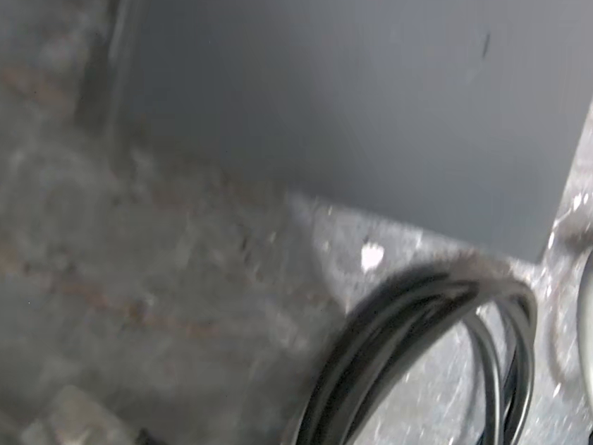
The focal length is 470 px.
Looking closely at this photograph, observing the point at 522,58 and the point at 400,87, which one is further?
the point at 522,58

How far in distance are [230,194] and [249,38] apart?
2.4 centimetres

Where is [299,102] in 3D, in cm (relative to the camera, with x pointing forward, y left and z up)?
(8.4, -0.1, 1.9)

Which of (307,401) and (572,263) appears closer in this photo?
(307,401)

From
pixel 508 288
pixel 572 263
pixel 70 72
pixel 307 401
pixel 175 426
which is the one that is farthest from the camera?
pixel 572 263

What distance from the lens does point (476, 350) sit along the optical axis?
6.13 inches

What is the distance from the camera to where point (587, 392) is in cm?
17.2

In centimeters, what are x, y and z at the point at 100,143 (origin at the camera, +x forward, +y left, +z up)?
(7.0, 2.8, 1.1)

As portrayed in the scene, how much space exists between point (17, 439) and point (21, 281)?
0.023 meters

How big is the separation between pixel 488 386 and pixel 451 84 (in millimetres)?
101

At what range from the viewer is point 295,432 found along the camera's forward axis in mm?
109

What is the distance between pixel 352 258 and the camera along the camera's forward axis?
109mm

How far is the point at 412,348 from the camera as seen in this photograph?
0.112 metres

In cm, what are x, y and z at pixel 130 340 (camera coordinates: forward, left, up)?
(7.9, 2.8, -1.8)

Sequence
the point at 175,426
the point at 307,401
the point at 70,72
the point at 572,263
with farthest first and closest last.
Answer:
the point at 572,263 > the point at 307,401 > the point at 175,426 > the point at 70,72

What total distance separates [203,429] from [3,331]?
4.1cm

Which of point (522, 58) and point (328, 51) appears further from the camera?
point (522, 58)

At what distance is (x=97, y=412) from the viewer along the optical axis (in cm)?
7.7

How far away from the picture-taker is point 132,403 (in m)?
0.082

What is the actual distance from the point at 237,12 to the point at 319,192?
0.111 ft

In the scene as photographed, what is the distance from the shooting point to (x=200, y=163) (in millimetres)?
80

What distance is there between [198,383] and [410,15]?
0.077 metres

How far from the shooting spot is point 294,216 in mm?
95
